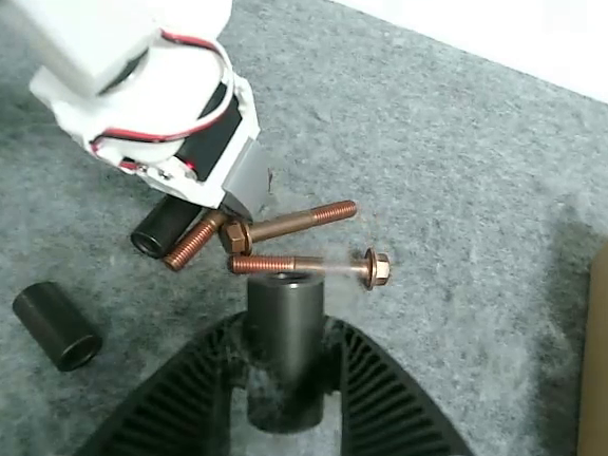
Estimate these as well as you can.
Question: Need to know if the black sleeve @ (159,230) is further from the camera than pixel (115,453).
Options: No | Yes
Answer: Yes

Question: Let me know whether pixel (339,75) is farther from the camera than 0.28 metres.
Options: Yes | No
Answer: Yes

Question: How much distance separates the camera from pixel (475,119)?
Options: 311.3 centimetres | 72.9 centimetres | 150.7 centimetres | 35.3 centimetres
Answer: 35.3 centimetres

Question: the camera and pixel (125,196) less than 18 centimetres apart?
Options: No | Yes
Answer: No

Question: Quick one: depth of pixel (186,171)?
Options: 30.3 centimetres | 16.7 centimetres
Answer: 16.7 centimetres

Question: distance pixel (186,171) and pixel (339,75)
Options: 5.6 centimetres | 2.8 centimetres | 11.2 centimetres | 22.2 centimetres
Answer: 22.2 centimetres

